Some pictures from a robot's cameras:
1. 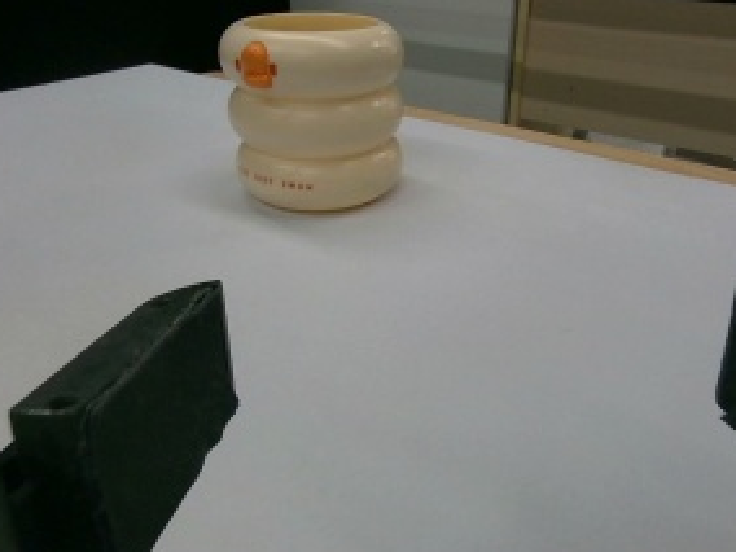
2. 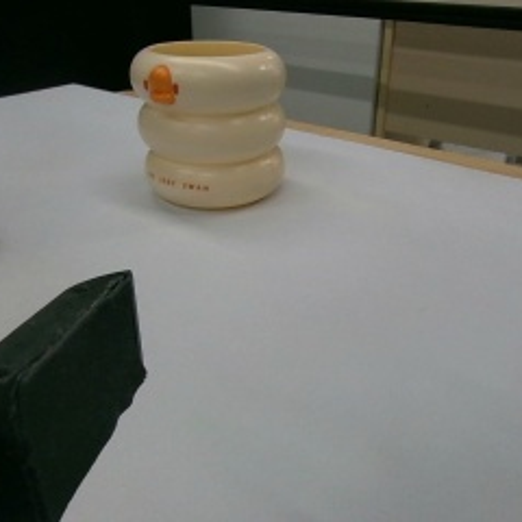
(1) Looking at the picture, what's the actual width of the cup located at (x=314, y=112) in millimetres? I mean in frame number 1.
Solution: The cup located at (x=314, y=112): about 97 mm.
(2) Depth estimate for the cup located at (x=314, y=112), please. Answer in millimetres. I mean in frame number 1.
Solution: It's 296 mm away.
